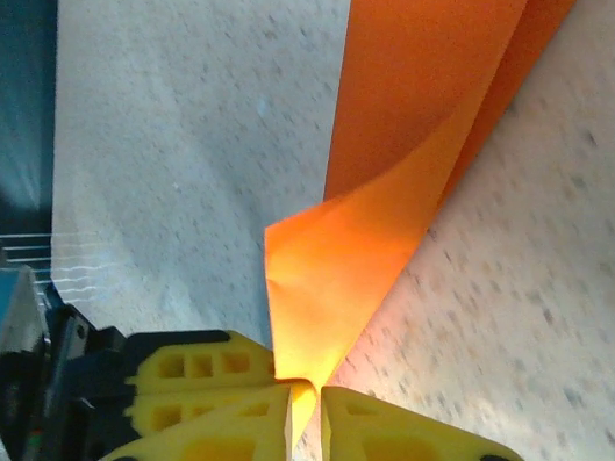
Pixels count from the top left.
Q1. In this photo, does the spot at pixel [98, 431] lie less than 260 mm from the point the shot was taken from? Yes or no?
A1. Yes

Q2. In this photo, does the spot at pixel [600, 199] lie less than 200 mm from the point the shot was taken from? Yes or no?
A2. Yes

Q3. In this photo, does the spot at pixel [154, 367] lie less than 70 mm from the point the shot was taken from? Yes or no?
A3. No

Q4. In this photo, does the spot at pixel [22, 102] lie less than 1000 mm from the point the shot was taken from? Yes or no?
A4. Yes

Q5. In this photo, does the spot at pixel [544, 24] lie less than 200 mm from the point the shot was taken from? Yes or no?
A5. Yes

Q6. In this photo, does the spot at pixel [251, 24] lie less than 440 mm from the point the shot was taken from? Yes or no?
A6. Yes

